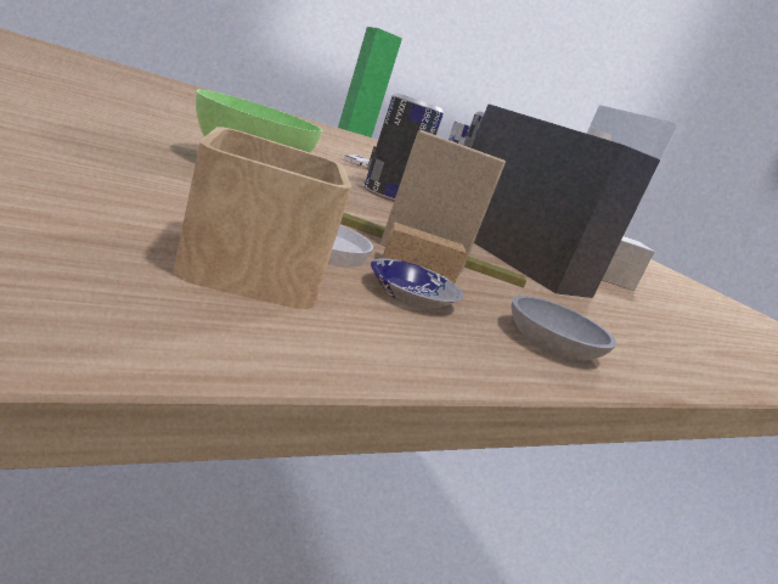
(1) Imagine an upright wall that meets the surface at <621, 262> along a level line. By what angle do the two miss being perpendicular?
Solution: 90°
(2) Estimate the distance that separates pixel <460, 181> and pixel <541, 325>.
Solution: 5.9 inches
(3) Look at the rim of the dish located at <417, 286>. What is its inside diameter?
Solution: 2.4 inches
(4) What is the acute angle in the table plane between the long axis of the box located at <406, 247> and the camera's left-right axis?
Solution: 1°
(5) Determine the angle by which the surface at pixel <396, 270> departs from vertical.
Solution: 47°
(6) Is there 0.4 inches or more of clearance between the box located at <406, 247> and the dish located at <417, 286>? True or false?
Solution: true
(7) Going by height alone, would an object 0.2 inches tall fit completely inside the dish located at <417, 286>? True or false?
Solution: true
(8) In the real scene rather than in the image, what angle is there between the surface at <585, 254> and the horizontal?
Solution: 90°
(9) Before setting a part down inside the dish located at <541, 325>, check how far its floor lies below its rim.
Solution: 0.5 inches
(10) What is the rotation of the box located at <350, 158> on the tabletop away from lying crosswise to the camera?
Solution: 74°
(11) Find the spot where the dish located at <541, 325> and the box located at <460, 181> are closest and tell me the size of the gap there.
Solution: 2.8 inches
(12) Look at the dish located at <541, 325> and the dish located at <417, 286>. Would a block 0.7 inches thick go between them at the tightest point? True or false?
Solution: true
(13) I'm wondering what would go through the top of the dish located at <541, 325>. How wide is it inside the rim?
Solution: 2.6 inches
